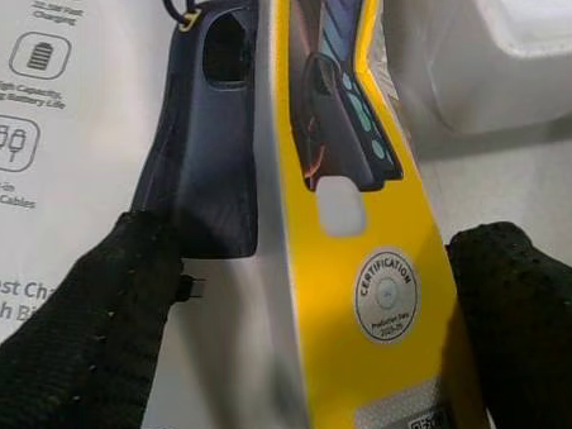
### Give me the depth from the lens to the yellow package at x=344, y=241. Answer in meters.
Maybe 0.084 m.

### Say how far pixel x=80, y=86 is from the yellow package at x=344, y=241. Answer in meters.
Straight line: 0.079 m.

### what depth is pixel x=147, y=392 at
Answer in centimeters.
About 8.3 cm from the camera.

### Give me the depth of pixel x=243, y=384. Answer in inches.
4.0 in.

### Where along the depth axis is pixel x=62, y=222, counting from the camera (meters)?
It's roughly 0.113 m from the lens.

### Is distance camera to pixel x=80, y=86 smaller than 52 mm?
no

